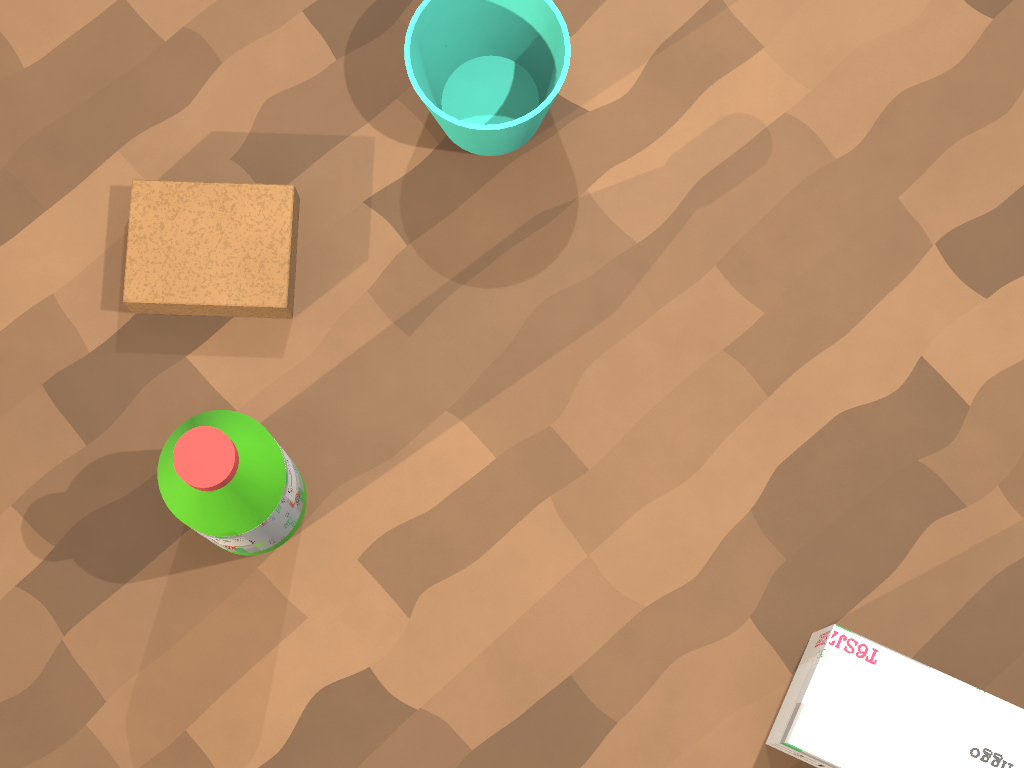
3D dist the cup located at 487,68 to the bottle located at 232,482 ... 0.319 m
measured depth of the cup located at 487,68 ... 1.133 m
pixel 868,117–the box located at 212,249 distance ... 0.385 m
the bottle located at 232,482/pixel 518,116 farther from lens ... pixel 518,116
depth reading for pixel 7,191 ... 1.126 m
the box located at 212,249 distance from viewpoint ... 1.088 m
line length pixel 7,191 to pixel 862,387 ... 0.504 m
